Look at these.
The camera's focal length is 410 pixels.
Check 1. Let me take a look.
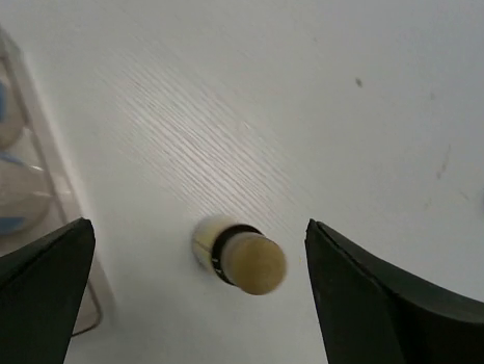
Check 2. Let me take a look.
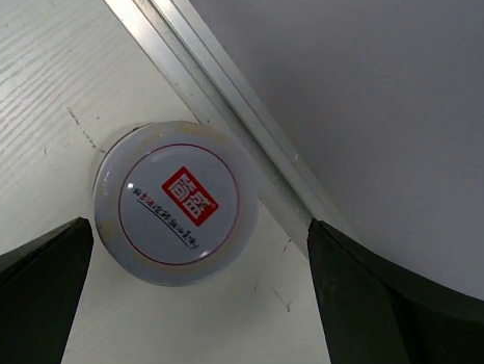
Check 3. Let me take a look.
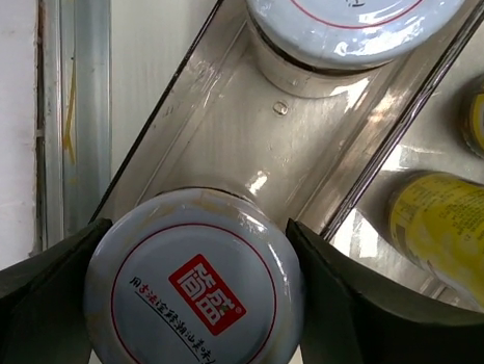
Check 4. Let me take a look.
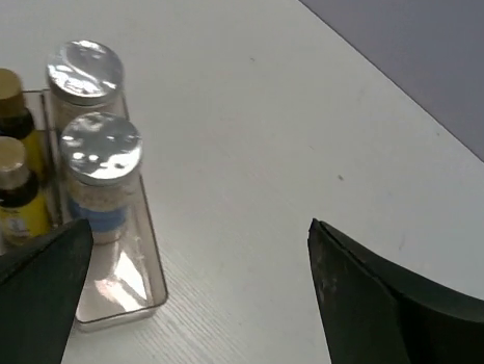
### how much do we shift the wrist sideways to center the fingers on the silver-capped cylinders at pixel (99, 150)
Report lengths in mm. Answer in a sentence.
Relative to the jaws, the side-to-side position of the silver-capped cylinders at pixel (99, 150) is 77 mm left.

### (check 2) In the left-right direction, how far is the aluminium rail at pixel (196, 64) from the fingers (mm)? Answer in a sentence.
The left/right displacement of the aluminium rail at pixel (196, 64) relative to the tool tip is 7 mm left.

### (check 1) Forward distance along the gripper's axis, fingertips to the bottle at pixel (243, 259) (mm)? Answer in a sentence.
The forward offset of the bottle at pixel (243, 259) from the gripper's fingertips along the tool axis is 15 mm.

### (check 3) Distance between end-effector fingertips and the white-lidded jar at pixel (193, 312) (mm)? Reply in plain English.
Straight-line range from the fingertips to the white-lidded jar at pixel (193, 312): 49 mm.

